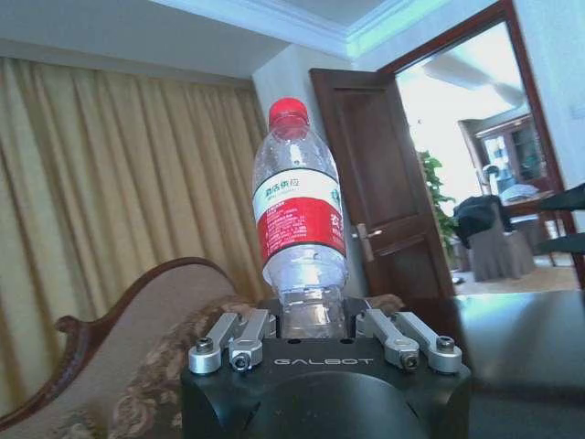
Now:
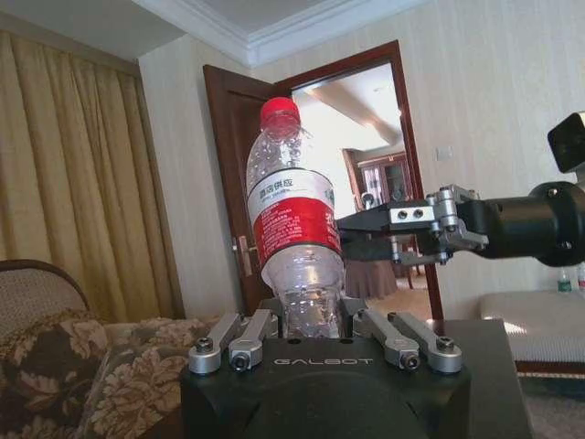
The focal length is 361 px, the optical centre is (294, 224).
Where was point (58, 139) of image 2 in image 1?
[199, 156]
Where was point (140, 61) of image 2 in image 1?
[253, 77]
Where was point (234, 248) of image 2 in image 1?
[354, 236]
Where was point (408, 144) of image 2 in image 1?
[533, 105]
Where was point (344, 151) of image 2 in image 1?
[460, 123]
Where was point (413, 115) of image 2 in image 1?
[538, 73]
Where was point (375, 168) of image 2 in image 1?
[498, 136]
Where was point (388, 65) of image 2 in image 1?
[501, 24]
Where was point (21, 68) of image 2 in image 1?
[168, 103]
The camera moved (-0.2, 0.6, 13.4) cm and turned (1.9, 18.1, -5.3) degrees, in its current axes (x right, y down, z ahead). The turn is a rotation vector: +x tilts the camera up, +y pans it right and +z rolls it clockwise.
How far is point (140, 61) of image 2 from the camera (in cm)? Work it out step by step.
Same point in image 1: (253, 77)
Lens distortion: small
Without the rotation = (253, 77) rotated by (-1.9, -18.1, 5.3) degrees = (145, 70)
Parallax in y = 70 - 61 = 9 px, too small to triangulate
Estimated depth ≈ 232.0 cm
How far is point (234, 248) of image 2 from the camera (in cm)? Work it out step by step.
Same point in image 1: (354, 236)
Lens distortion: small
Without the rotation = (354, 236) rotated by (-1.9, -18.1, 5.3) degrees = (237, 248)
Parallax in x = 237 - 234 = 3 px, too small to triangulate
Estimated depth ≈ 209.3 cm
